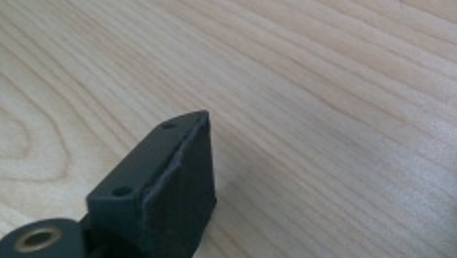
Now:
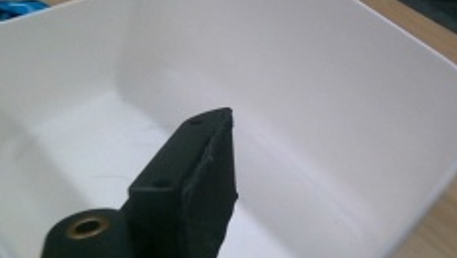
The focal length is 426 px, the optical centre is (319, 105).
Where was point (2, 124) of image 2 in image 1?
out of view
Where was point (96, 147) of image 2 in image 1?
out of view
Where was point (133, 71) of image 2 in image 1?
out of view
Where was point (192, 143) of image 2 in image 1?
on the gripper
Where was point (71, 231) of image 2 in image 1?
on the gripper
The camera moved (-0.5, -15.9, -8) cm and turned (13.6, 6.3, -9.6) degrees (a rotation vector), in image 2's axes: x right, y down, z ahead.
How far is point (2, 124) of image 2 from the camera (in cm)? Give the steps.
Match in image 1: out of view, so can't triangulate
Estimated depth ≈ 28.2 cm
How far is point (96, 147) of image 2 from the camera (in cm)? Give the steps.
Match in image 1: out of view, so can't triangulate
Estimated depth ≈ 29.7 cm
